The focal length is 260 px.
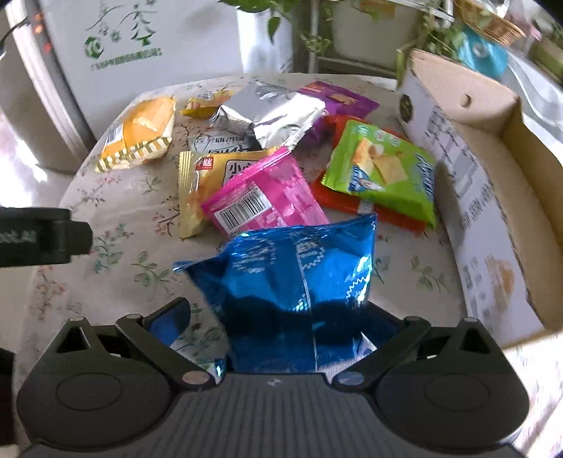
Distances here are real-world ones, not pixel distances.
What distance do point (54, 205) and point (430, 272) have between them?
3.186 ft

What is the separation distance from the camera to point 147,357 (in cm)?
6.1

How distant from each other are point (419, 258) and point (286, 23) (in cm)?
54.1

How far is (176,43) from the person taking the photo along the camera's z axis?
31.8 cm

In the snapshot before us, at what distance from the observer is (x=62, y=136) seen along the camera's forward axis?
1.688 ft

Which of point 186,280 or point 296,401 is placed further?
point 186,280

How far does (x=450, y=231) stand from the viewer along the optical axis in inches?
6.43

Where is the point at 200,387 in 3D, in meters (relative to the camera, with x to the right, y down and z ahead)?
(-0.017, 0.034, 0.053)

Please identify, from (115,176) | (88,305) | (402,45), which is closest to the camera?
(88,305)

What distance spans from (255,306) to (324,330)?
1.17 inches

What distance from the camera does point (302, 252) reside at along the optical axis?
0.319 feet

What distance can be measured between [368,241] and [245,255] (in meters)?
0.05

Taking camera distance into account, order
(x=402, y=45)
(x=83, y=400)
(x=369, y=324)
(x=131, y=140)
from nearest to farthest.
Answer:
(x=83, y=400) < (x=369, y=324) < (x=131, y=140) < (x=402, y=45)

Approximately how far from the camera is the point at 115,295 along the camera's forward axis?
16.1 centimetres

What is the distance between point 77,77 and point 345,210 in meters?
0.69

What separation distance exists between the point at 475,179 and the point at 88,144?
891 millimetres

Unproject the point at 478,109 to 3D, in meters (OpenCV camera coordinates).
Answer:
(0.270, -0.173, 0.232)

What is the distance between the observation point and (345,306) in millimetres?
98

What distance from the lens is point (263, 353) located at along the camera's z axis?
0.11 metres

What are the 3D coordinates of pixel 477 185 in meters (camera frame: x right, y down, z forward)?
(0.130, -0.035, 0.126)

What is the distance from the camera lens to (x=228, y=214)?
0.16m

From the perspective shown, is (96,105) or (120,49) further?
(96,105)

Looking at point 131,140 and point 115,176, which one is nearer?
point 131,140
